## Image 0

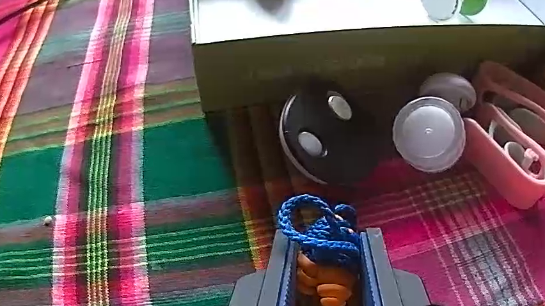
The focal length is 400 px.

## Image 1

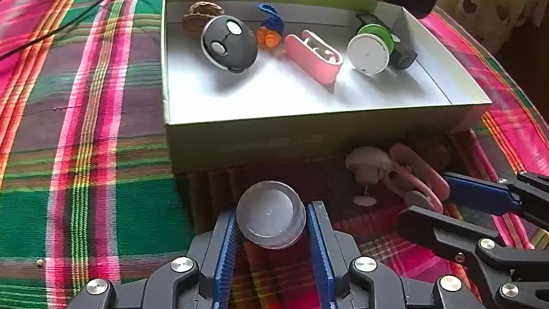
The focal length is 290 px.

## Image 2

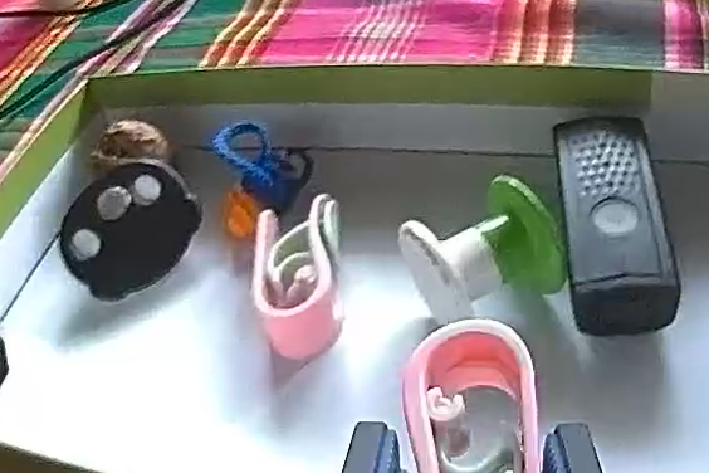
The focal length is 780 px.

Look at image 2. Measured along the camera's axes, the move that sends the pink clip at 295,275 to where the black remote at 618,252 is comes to 3.2 inches to the right, 0.2 inches up and 0.6 inches back.
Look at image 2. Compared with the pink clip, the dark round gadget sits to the left in the photo.
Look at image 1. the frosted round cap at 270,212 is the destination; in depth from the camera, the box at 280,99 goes closer
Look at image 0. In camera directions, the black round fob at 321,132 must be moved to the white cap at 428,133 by 1.6 inches to the right, 0.0 inches down and 0.2 inches forward.
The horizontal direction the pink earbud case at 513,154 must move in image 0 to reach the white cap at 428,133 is left.
